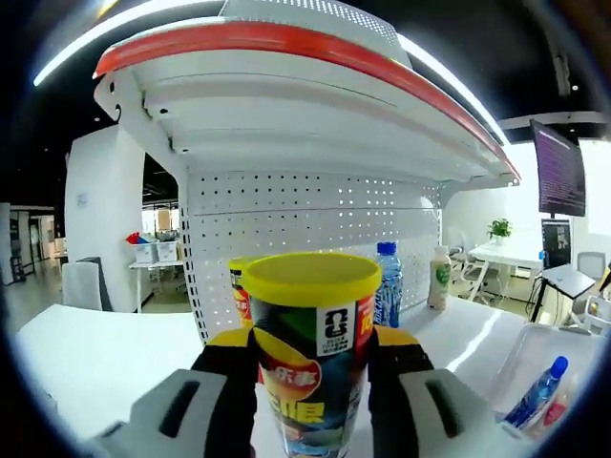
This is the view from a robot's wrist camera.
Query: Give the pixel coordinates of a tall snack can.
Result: (310, 382)
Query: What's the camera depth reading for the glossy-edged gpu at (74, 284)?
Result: No glossy-edged gpu in this image.
